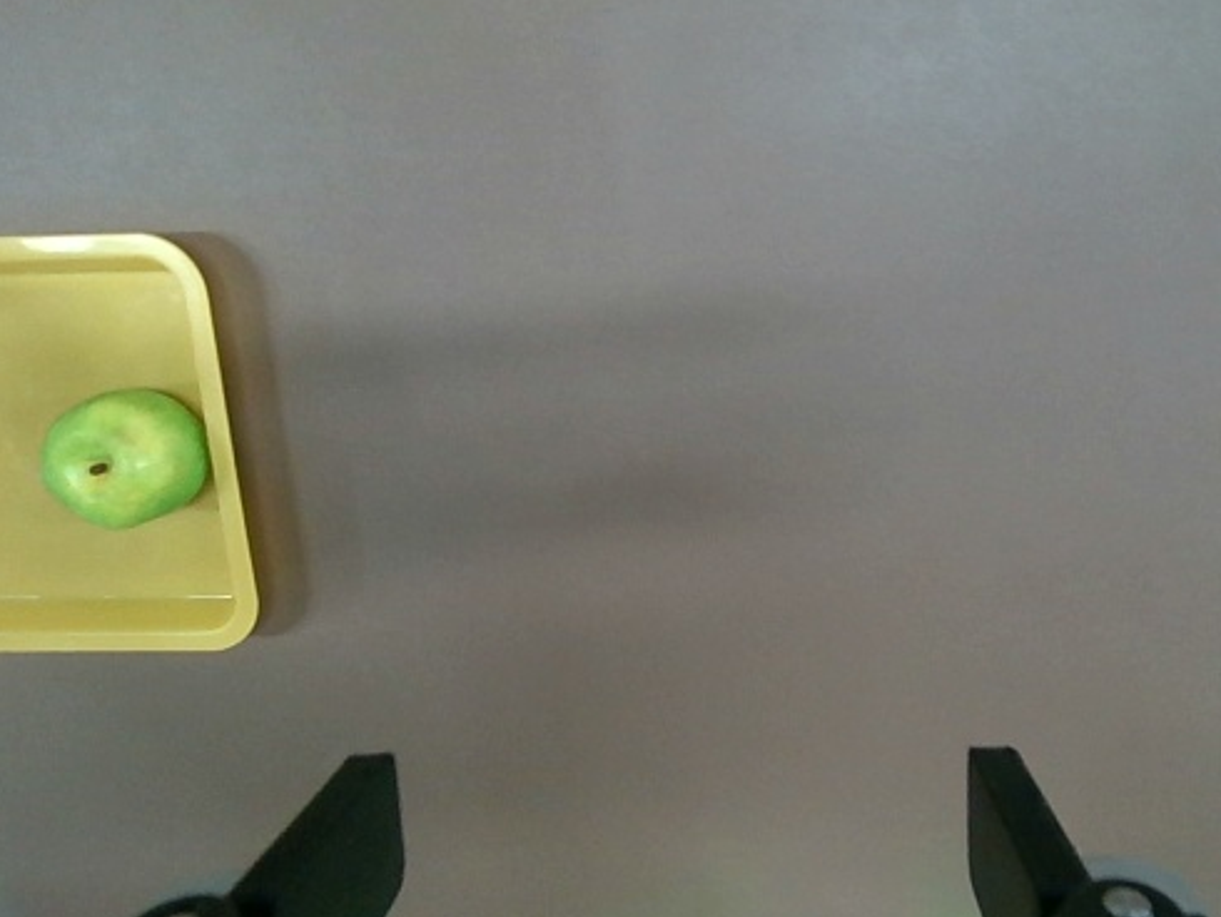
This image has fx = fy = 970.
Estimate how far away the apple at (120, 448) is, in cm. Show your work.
Physical size ≈ 7.7 cm
Edges: (99, 394), (149, 519)
Apparent size = √((149 − 99)² + (519 − 394)²) = 135 px
Distance = focal length × physical size / apparent size = 970 × 7.7 / 135 = 55.3 cm
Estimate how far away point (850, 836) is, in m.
0.65
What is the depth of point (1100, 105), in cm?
52.7
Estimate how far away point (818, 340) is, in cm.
56.9
